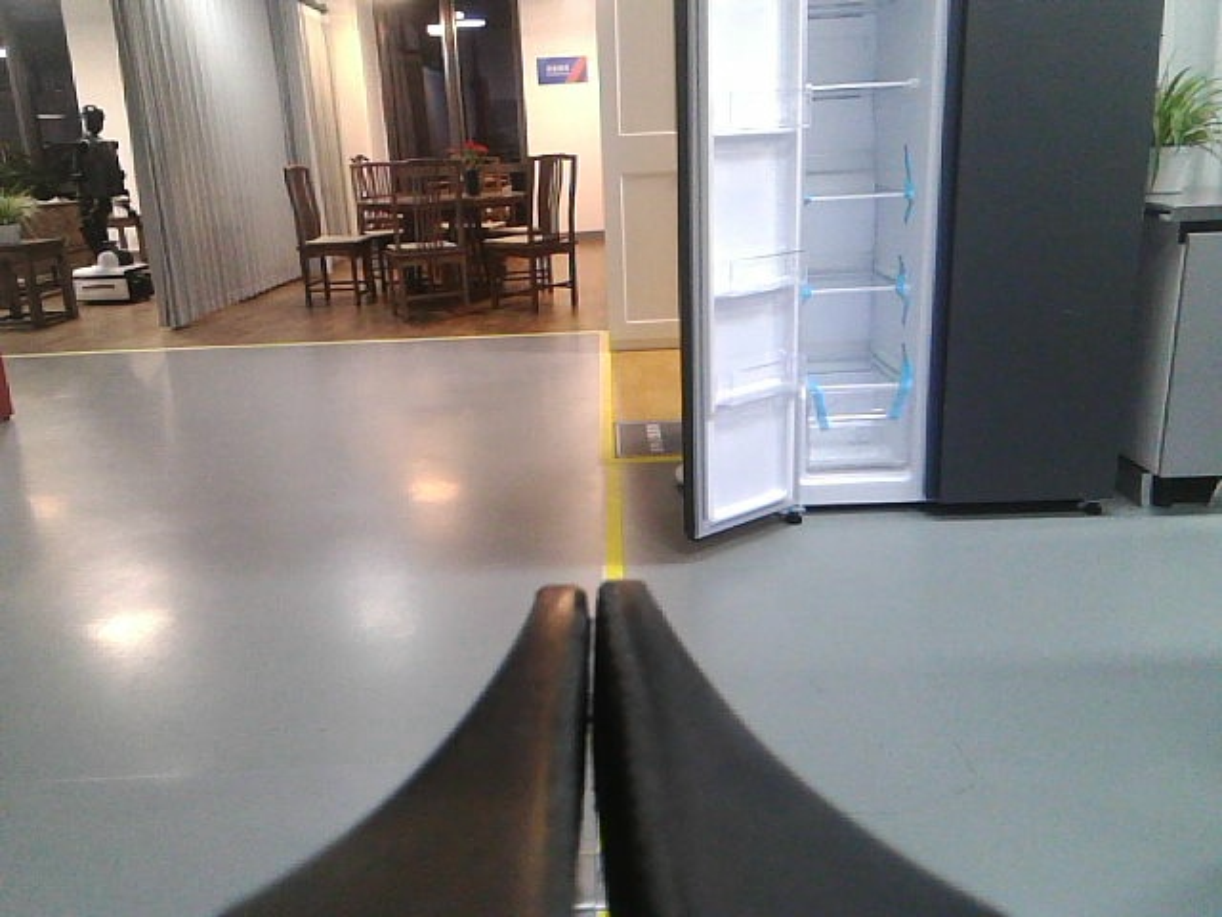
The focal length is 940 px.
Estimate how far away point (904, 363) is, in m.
2.624
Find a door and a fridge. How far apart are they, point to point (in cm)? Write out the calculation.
Door: at (745, 289), depth ≈ 220.3 cm
Fridge: at (1041, 249), depth ≈ 236.3 cm
Offset in the image plane ≈ 76.5 cm
Depth offset = 236.3 − 220.3 = 16.0 cm
Straight-line distance = √(offset in the image plane² + depth offset²) = √(76.5² + 16.0²) = 78.2 cm
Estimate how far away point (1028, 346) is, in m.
2.426
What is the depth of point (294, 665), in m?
1.965
